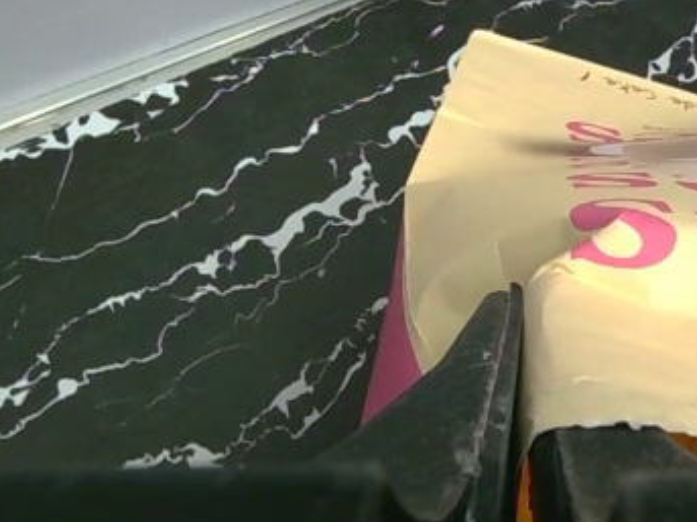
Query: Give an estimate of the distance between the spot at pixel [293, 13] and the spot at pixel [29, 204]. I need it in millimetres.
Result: 158 millimetres
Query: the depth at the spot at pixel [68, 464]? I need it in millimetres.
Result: 334 millimetres
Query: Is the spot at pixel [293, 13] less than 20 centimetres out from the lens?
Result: Nope
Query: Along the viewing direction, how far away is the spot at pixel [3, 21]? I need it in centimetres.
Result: 41.3 centimetres
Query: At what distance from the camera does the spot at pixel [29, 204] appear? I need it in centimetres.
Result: 38.7 centimetres
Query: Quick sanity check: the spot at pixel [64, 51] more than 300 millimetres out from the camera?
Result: Yep
